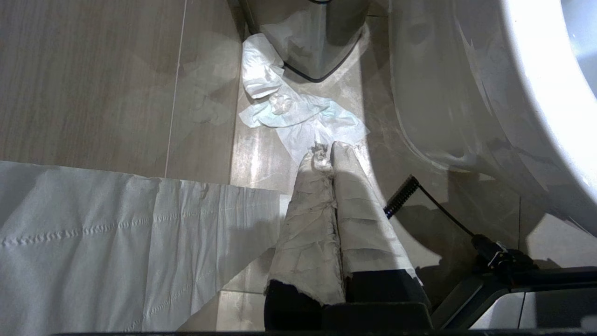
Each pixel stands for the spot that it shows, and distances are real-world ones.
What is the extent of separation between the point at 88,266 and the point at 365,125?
58.8 centimetres

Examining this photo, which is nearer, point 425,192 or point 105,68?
point 105,68

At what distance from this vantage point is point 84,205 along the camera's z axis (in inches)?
4.40

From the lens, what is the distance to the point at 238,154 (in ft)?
2.097

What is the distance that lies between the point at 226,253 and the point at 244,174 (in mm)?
345

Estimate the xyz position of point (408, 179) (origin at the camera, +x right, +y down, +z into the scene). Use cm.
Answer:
(22.8, 1.5, 63.1)

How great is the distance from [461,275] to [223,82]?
0.599 metres

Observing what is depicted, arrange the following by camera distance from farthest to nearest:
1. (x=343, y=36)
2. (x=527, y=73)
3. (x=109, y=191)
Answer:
(x=343, y=36)
(x=527, y=73)
(x=109, y=191)

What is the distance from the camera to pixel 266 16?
51.9cm

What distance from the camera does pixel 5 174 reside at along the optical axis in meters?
0.083

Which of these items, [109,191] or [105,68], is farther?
[105,68]

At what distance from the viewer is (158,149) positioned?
1.131 ft

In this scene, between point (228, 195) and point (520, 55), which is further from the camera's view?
point (228, 195)

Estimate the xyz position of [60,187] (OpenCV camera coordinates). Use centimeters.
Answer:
(-8.0, 0.5, 10.0)

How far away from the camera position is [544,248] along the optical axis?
605mm

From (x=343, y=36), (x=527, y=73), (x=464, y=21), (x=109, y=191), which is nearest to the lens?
(x=109, y=191)

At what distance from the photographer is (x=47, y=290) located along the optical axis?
99 mm

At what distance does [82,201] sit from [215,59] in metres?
0.451

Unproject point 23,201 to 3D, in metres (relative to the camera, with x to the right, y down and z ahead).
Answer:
(-0.081, 0.009, 0.088)

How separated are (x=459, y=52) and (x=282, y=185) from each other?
0.401m

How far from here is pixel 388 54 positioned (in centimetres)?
66.6

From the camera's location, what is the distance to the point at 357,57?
0.661m

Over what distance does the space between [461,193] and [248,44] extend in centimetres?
54.2
